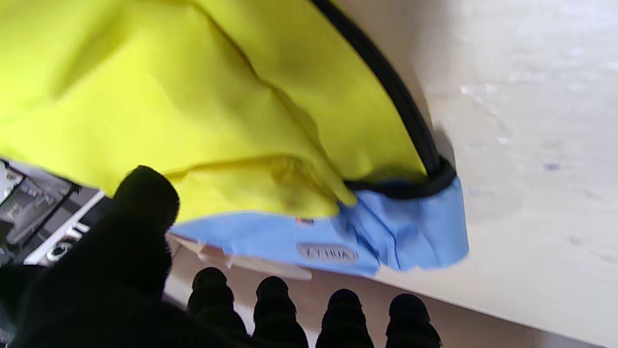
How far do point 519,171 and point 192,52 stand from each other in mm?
183

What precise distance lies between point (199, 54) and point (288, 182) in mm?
85

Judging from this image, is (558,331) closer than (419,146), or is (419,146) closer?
(419,146)

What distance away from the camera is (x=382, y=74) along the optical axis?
0.403 feet

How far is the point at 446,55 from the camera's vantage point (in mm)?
108

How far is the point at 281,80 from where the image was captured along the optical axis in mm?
133

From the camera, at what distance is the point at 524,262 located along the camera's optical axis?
0.223m

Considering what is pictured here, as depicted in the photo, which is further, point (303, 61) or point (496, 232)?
point (496, 232)

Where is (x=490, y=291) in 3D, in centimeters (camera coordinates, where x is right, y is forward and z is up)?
(23.1, 31.1, -13.3)

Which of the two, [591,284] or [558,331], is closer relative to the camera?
[591,284]

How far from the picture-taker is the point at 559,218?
6.30 inches

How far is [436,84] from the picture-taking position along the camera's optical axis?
0.398 ft

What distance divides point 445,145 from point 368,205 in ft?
0.194

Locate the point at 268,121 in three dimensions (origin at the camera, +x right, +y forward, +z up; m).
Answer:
(-0.015, 0.143, 0.032)

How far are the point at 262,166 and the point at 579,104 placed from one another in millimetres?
150

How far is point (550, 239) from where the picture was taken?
0.593 ft

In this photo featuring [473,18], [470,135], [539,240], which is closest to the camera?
[473,18]

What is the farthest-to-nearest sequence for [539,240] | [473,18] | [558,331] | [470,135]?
[558,331] > [539,240] > [470,135] > [473,18]

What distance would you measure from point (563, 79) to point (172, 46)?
0.543 feet

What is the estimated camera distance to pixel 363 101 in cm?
13.4

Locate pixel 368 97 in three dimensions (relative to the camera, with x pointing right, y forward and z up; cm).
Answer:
(3.6, 13.2, 4.1)

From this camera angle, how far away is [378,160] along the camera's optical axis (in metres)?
0.156

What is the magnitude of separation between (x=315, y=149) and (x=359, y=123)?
0.029 metres
